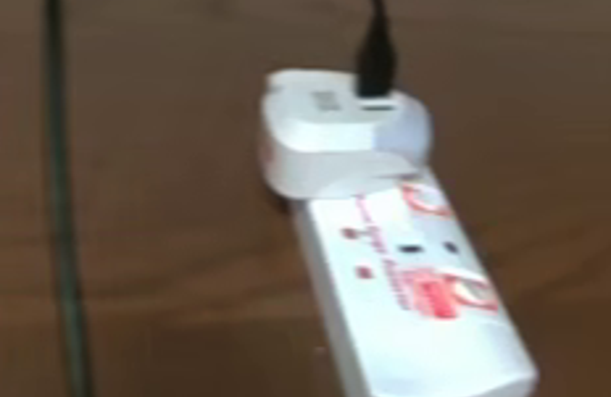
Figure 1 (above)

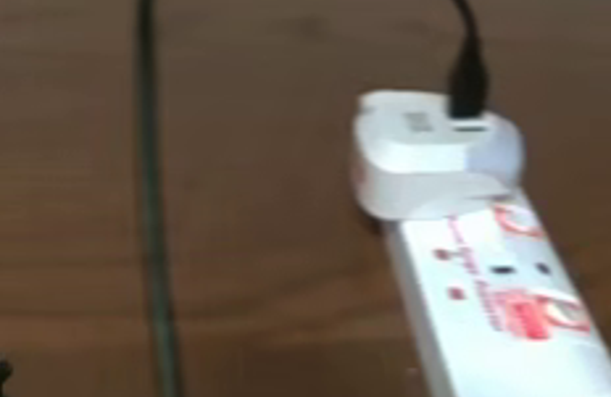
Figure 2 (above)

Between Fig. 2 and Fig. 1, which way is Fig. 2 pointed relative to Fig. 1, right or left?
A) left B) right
A
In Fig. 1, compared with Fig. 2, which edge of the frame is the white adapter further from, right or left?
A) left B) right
B
